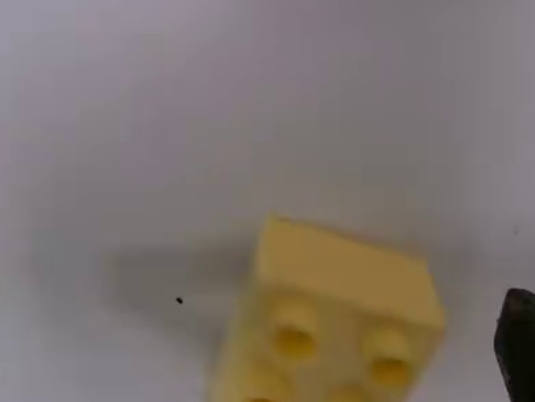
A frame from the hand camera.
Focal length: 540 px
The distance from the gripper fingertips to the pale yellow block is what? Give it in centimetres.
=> 1.7 centimetres.
